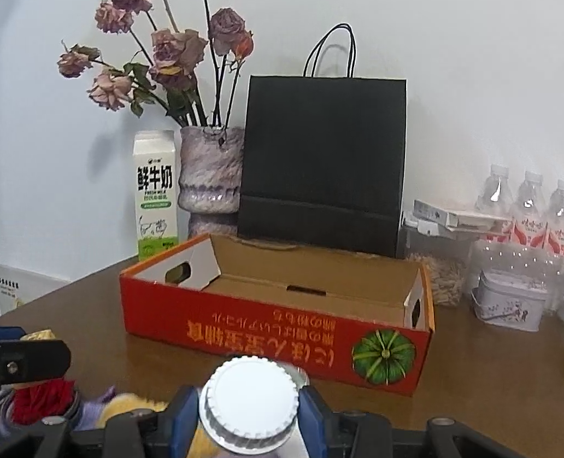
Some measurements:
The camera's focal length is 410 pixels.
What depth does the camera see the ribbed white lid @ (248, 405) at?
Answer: 12.9cm or so.
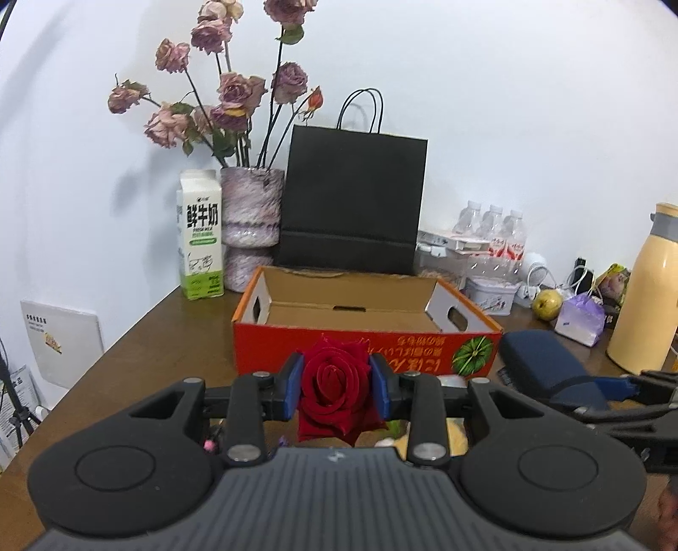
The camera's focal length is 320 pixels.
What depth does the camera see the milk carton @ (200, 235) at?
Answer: 51.3cm or so.
